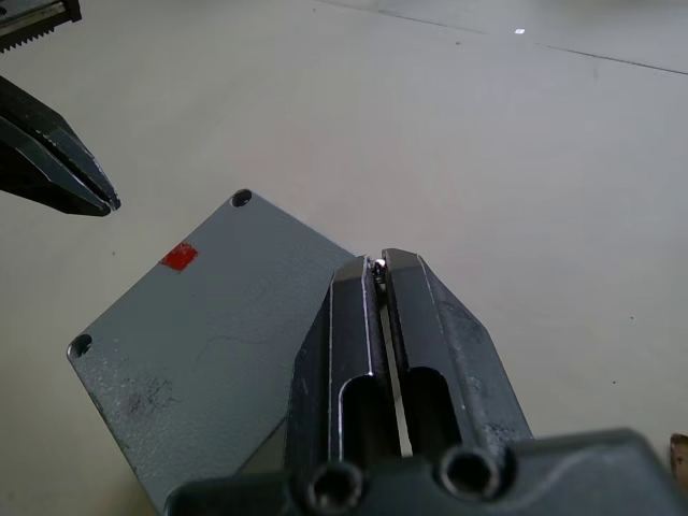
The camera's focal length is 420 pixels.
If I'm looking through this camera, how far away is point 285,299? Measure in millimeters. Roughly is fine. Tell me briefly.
Close to 107 mm.

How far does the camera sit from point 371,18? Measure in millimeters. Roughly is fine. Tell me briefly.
Somewhere near 297 mm.

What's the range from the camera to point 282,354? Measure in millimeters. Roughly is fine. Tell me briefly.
100 mm.

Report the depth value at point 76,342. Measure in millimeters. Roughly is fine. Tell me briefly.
Roughly 114 mm from the viewpoint.

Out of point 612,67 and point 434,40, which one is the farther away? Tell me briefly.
point 434,40

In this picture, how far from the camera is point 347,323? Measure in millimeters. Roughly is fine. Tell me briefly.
Estimated at 76 mm.

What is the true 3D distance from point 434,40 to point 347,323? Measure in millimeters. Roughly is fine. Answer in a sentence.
It's about 250 mm.

